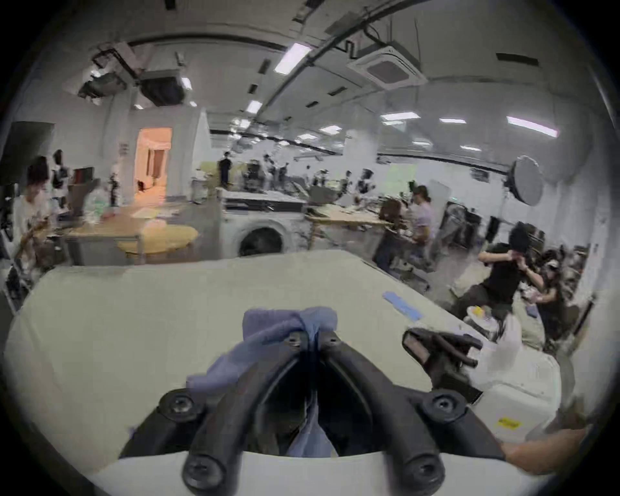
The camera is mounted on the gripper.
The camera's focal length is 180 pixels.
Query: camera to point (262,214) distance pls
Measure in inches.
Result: 47.2 in.
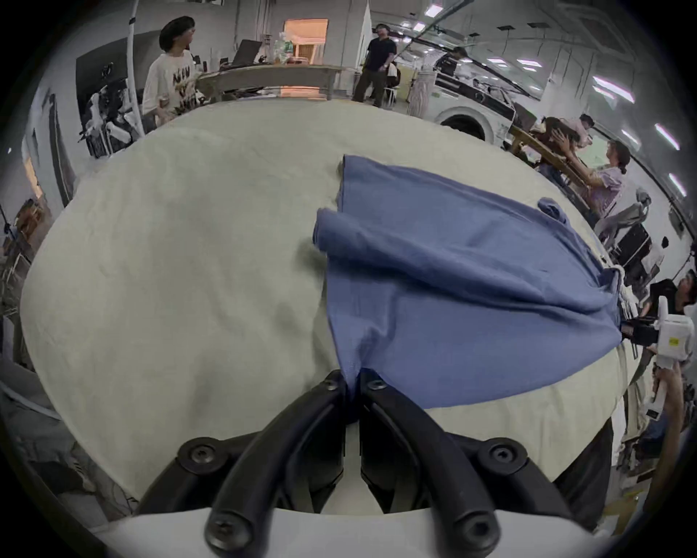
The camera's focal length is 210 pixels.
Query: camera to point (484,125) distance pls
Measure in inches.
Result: 34.4 in.
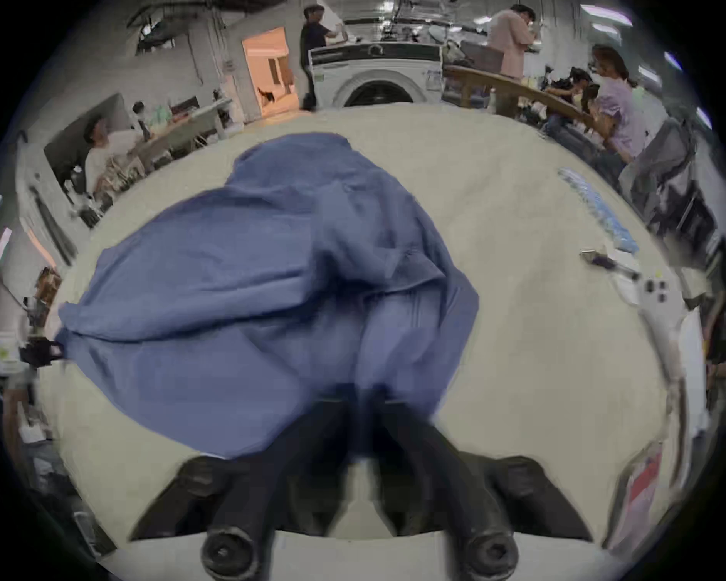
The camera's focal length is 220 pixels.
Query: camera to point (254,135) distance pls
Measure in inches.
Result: 20.5 in.
